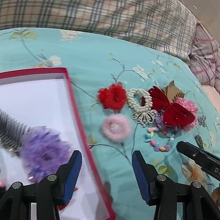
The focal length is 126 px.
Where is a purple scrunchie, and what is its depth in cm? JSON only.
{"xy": [43, 148], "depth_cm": 13.2}
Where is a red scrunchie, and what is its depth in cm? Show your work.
Location: (112, 97)
Edge pixels: (101, 103), (125, 93)
Apparent size = sqrt((125 - 101)**2 + (103 - 93)**2) = 26 px
Physical size ~ 5.1 cm
Distance from the camera = focal length * physical size / apparent size = 126 * 5.1 / 26 = 24.7 cm
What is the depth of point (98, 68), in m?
0.279
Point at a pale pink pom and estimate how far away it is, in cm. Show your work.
Location: (116, 127)
Edge pixels: (106, 117), (127, 138)
Apparent size = sqrt((127 - 106)**2 + (138 - 117)**2) = 30 px
Physical size ~ 4.8 cm
Distance from the camera = focal length * physical size / apparent size = 126 * 4.8 / 30 = 20.2 cm
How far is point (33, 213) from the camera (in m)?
0.117
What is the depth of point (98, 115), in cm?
23.6
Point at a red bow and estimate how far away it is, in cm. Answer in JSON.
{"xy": [172, 109], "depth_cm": 24.3}
